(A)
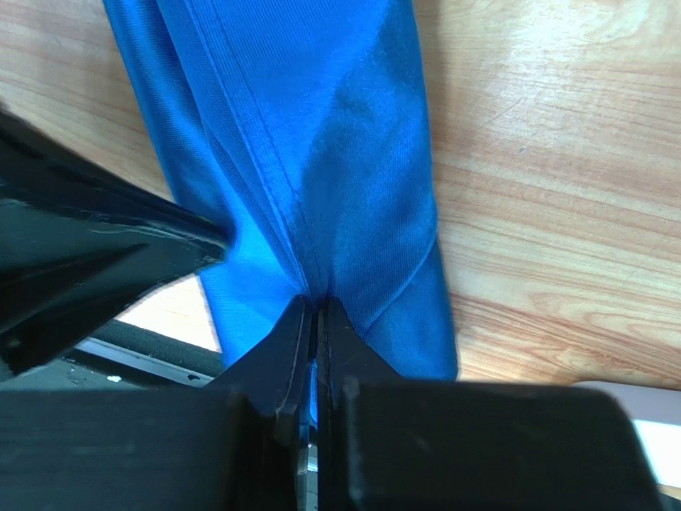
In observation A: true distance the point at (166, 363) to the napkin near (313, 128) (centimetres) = 15.1
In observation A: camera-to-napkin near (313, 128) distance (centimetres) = 13.9
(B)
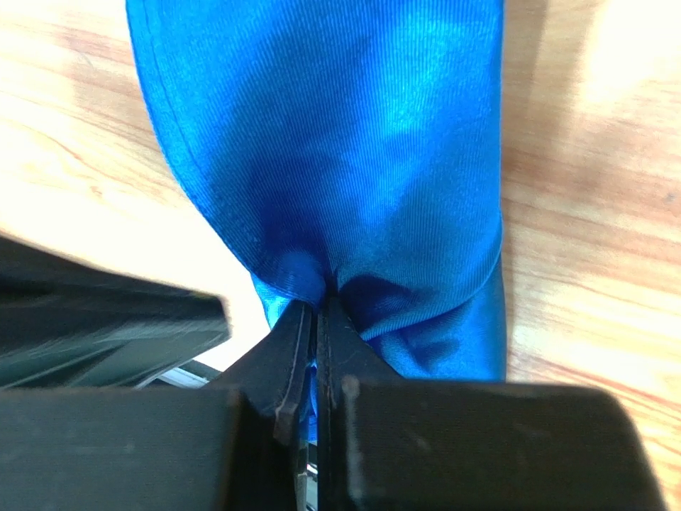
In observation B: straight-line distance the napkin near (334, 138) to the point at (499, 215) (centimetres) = 4.5
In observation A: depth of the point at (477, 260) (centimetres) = 16.7
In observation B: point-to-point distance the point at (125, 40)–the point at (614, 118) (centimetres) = 12.8
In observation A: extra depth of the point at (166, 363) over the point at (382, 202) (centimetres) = 7.8
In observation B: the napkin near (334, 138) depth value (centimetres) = 11.0
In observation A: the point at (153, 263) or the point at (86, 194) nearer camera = point at (86, 194)
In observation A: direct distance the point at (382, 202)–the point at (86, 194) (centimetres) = 8.7
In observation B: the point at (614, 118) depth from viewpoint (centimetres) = 10.1
